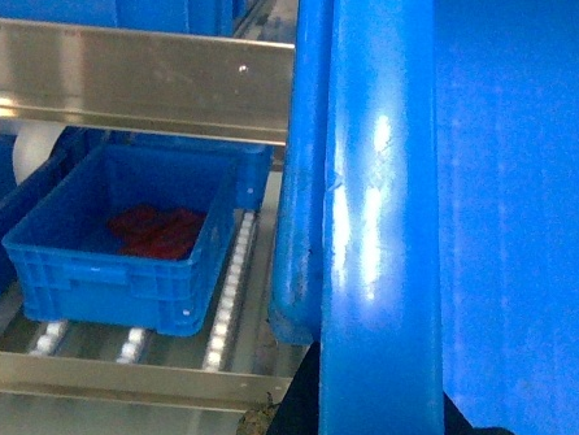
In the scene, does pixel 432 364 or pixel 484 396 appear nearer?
pixel 432 364

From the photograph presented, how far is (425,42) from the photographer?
3.19 inches

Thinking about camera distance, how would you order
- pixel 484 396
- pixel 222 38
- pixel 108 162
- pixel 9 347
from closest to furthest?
1. pixel 484 396
2. pixel 222 38
3. pixel 9 347
4. pixel 108 162

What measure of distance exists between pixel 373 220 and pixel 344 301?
1.2cm

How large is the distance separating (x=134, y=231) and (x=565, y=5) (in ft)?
3.322

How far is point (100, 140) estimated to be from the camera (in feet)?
4.121

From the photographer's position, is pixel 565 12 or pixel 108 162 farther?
pixel 108 162

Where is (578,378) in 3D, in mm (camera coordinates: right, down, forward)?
(123, 69, 216)

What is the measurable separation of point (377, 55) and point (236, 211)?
123.6cm

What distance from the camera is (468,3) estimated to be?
276 mm

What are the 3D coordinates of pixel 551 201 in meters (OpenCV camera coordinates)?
(0.122, -0.007, 0.241)

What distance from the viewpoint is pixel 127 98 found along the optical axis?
0.484m

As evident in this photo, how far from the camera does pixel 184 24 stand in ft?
1.637

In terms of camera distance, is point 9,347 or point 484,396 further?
point 9,347

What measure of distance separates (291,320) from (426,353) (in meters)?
0.022

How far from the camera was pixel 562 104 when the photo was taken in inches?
10.09

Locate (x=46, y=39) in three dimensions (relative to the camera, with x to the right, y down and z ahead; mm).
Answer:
(-203, -148, 452)

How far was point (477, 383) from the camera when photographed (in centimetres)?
21.2

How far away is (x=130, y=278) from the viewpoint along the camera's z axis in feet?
2.827

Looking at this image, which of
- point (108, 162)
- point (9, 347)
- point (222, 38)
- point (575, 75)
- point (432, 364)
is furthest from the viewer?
point (108, 162)

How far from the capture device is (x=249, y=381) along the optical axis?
0.852 meters

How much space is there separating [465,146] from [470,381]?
106 millimetres

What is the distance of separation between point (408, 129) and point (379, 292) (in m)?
0.025
